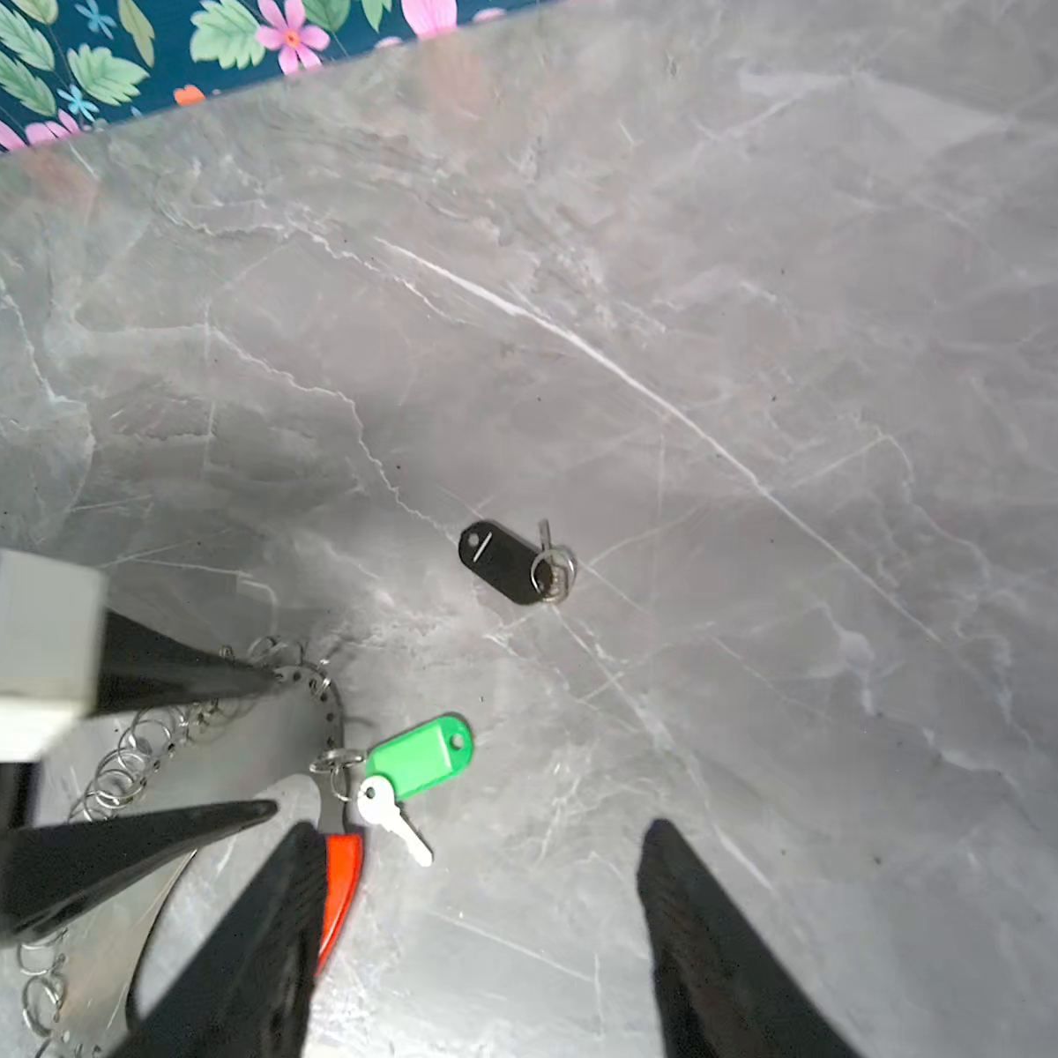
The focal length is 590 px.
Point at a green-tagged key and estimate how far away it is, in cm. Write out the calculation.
Location: (421, 758)
Opposite edges: (383, 776), (471, 735)
Apparent span = √((471 - 383)² + (776 - 735)²) = 97 px
Physical span ≈ 4.0 cm
Depth = focal length × physical span / apparent span = 590 × 4.0 / 97 = 24.3 cm
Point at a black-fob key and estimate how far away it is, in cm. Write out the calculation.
Location: (498, 556)
Opposite edges: (463, 531), (536, 583)
Apparent span = √((536 - 463)² + (583 - 531)²) = 90 px
Physical span ≈ 4.2 cm
Depth = focal length × physical span / apparent span = 590 × 4.2 / 90 = 27.5 cm
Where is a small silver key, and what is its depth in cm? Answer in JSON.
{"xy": [375, 799], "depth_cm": 24.1}
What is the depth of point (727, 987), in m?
0.064
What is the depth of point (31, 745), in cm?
11.9
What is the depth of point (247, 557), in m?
0.313
